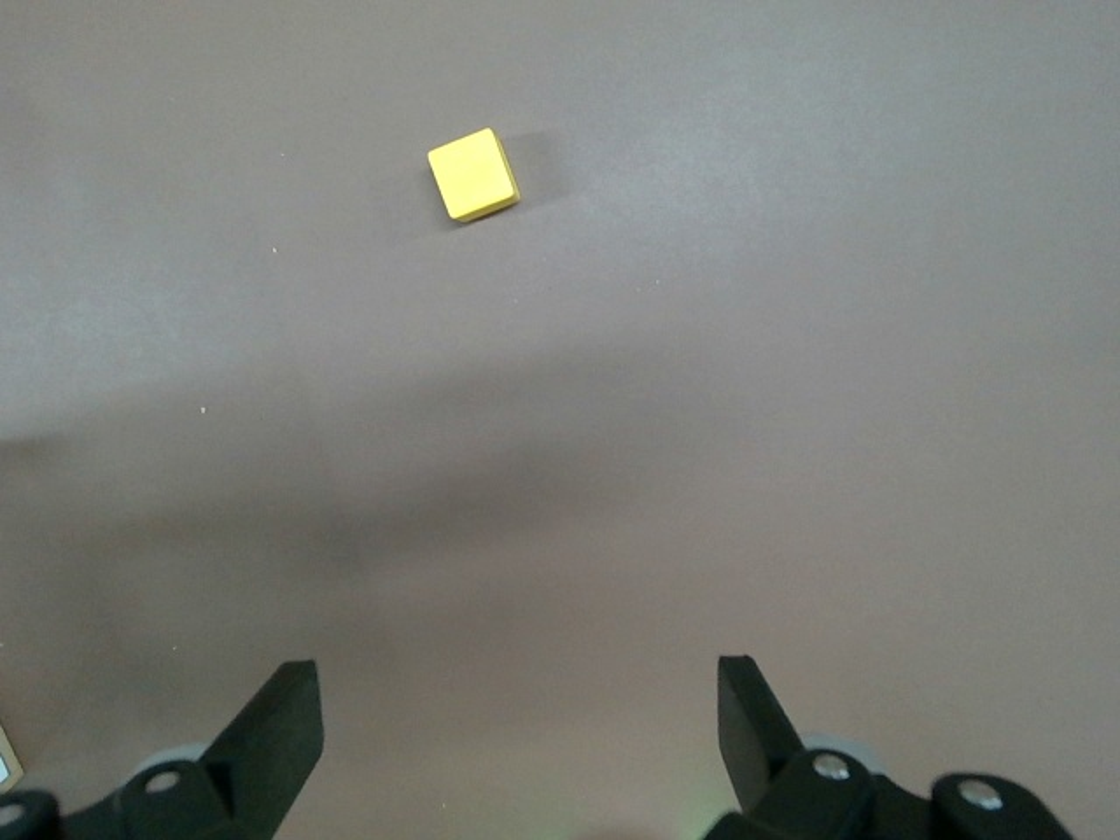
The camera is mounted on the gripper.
The real width of the block @ (473, 170) is roughly 53 mm.
The depth of the block @ (473, 170) is 483 mm.
